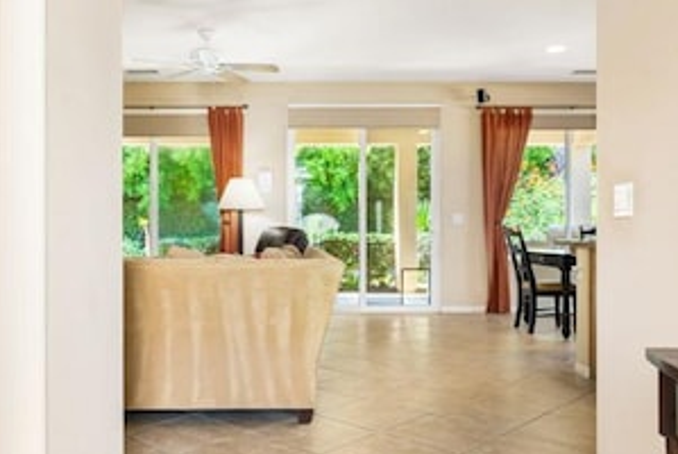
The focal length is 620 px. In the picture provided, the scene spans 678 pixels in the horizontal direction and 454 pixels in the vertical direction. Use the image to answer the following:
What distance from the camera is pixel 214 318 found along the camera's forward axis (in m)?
3.09

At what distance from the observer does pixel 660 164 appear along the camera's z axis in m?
1.95

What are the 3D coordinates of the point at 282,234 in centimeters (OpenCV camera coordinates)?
(-58, 8, 600)

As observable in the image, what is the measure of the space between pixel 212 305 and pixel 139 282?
1.24ft

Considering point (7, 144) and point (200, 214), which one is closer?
point (7, 144)

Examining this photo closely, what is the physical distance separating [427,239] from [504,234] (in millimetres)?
863

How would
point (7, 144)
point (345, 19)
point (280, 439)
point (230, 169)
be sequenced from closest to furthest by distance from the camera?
point (7, 144) → point (280, 439) → point (345, 19) → point (230, 169)

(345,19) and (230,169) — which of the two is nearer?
(345,19)

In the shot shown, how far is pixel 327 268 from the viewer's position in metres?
3.17

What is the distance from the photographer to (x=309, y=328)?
3.19 m

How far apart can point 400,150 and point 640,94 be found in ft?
17.2

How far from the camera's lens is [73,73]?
1.66 m

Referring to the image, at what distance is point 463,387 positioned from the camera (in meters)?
3.96

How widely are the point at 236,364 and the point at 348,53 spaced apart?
370 cm

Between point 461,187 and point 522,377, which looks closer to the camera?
point 522,377

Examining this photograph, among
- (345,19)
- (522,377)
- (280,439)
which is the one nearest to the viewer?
(280,439)

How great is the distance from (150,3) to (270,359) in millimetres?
2906

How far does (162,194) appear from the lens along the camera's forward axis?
23.4ft

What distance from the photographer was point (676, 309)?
1.87m

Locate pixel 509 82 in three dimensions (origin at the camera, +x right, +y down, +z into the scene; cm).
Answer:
(193, -166, 733)

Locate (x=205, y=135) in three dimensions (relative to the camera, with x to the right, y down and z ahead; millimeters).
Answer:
(-1570, -1057, 6991)

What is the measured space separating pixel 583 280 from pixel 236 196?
132 inches

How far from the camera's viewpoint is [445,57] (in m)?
6.21
